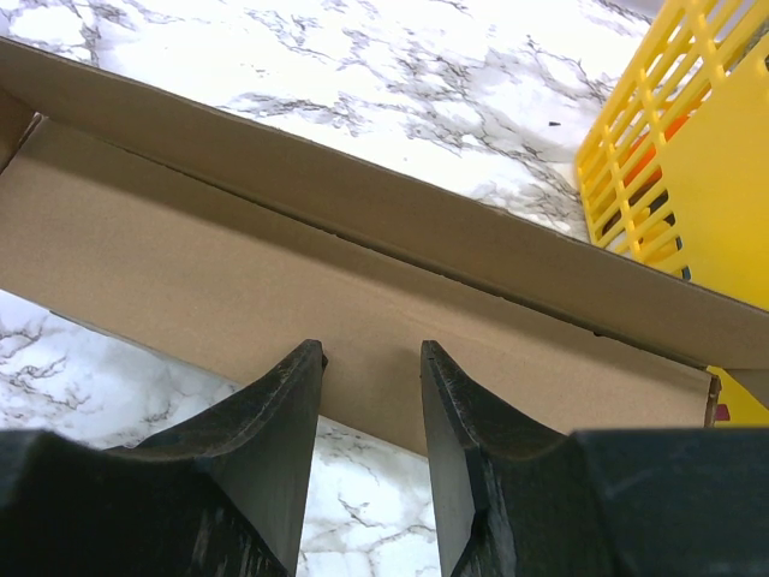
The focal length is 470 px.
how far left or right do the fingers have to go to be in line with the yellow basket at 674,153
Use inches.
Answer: Close to 6.5 in right.
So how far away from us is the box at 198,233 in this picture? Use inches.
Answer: Its depth is about 6.2 in.
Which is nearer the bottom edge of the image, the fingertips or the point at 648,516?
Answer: The point at 648,516 is nearer the bottom of the image than the fingertips.
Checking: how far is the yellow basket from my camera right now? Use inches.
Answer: About 10.2 in from the camera.
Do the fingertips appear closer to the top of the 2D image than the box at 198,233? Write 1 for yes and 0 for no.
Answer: 0.
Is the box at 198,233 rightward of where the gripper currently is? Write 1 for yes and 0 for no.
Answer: 0
